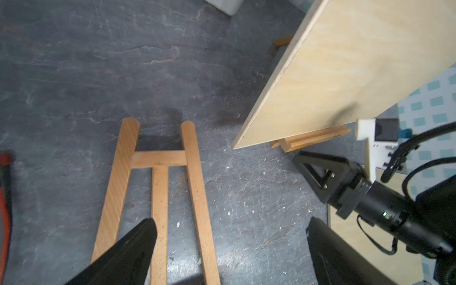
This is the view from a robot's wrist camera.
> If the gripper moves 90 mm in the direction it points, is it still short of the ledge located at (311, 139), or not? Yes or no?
Yes.
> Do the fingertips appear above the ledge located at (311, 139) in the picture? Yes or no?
No.
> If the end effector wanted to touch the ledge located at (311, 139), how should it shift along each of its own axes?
14.5 cm to the right, 4.3 cm down, 19.1 cm forward.
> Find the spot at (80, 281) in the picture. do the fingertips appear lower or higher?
Higher.
